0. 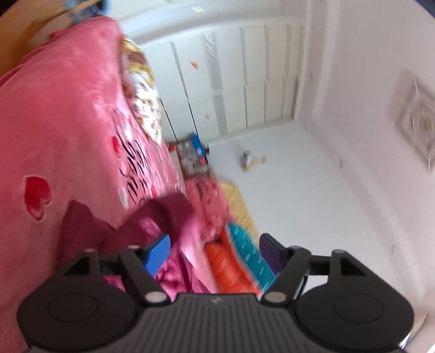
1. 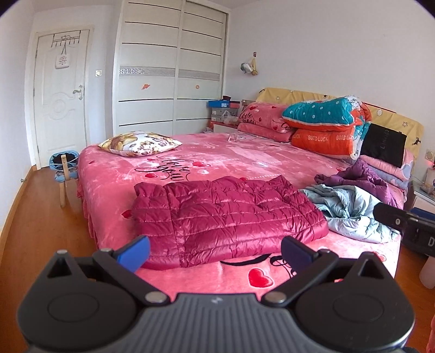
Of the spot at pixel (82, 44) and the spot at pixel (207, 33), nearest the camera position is the spot at pixel (82, 44).
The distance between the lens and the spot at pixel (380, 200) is 0.5 metres.
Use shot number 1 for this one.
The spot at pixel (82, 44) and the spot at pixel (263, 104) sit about 2.7 metres from each other.
